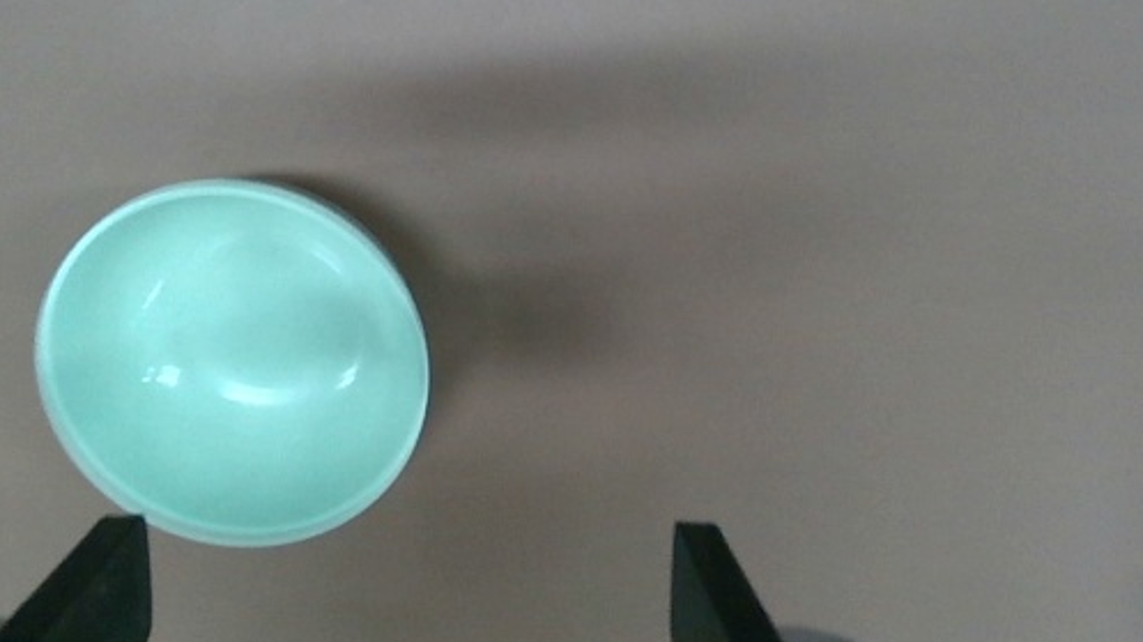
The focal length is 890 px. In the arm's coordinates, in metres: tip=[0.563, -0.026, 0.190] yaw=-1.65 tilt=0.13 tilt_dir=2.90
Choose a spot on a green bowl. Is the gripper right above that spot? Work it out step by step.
Green bowl: at (233, 364)
Going straight down, the gripper lands at: (454, 252)
Gap right in the picture ≈ -0.090 m
Gap up in the picture ≈ -0.044 m
Picture right, in the arm's axes = (cos(yaw), sin(yaw)) = (cos(-1.65), sin(-1.65)) = (-0.079, -0.997)
Picture up, in the arm's axes = (-sin(yaw), cos(yaw)) = (0.997, -0.079)
Move = gap right * picture right + gap up * picture up = -0.090 * (-0.079, -0.997) + (-0.044) * (0.997, -0.079) = (-0.037, 0.093) m
New position = tip + move = (0.563, -0.026) + (-0.037, 0.093) = (0.526, 0.067) m
Distance to move = sqrt((-0.037)^2 + 0.093^2) = 0.100 m
Lined up (within 0.02 m)? 0.100 >= 0.02, so no
